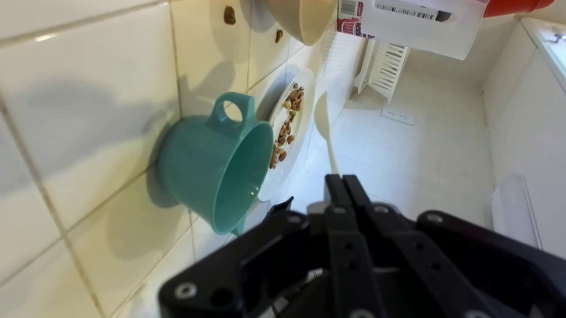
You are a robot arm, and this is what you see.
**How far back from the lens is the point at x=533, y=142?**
30.5 in

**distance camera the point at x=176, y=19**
8.4 in

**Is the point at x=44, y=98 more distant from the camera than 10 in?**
no

